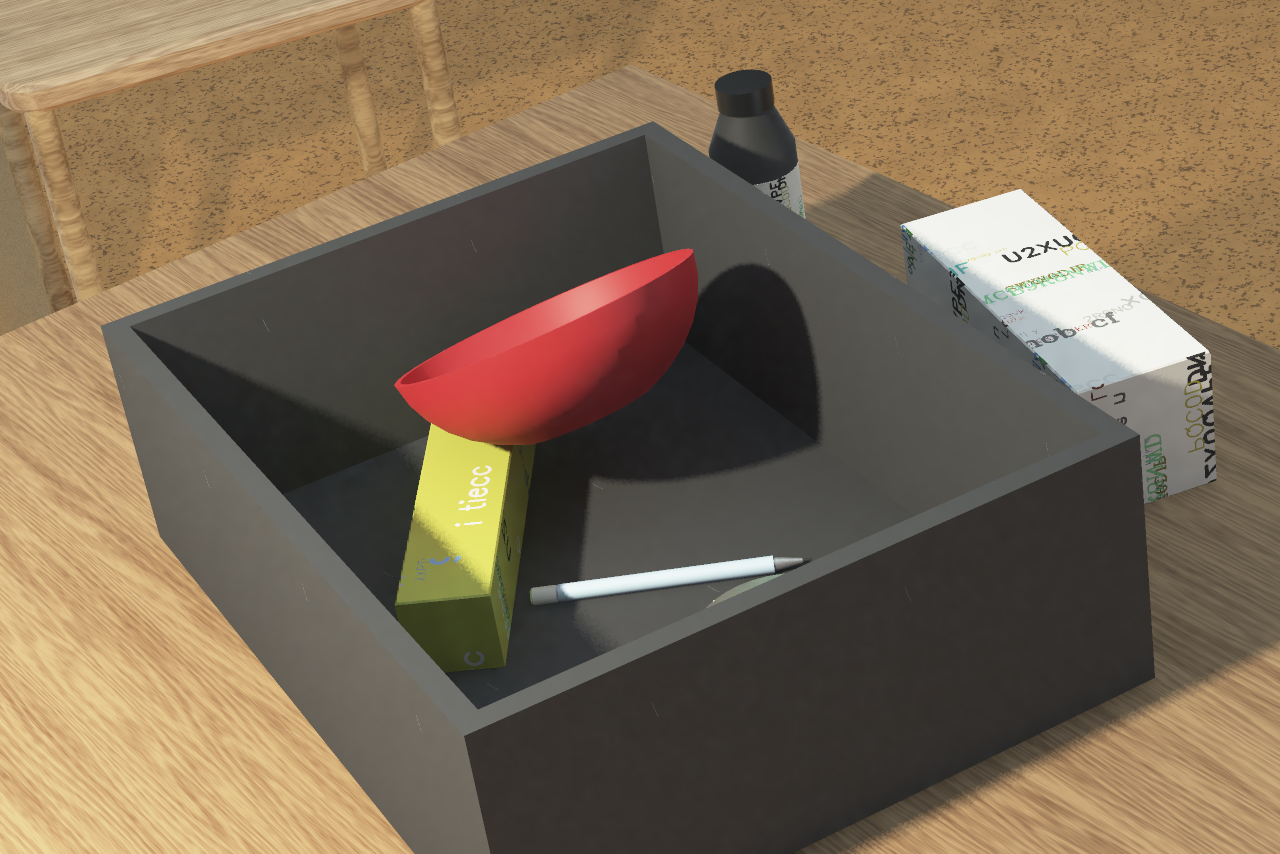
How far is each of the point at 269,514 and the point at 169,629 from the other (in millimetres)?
183

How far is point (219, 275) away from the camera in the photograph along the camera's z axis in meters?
1.615

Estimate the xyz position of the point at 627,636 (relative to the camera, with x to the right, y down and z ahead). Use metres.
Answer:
(-0.006, 0.093, 1.242)

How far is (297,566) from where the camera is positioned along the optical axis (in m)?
1.136

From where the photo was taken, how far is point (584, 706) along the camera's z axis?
1023mm

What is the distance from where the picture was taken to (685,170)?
137.8 cm

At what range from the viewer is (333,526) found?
4.448 feet

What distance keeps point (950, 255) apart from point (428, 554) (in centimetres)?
30.4

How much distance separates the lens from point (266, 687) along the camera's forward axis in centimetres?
125.7

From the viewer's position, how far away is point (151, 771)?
1.216 m

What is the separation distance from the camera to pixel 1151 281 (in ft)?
9.517

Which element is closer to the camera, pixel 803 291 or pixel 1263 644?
pixel 1263 644

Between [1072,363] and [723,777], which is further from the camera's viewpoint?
[1072,363]

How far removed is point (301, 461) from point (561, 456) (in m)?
0.129

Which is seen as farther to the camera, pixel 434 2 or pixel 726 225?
pixel 434 2

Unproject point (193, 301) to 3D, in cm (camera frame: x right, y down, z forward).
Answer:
(-21.1, -5.9, 132.3)

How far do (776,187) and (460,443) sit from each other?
0.799ft

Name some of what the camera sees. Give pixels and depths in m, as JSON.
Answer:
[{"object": "pen", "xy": [662, 579], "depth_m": 1.265}, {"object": "bowl", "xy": [562, 359], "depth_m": 1.230}]
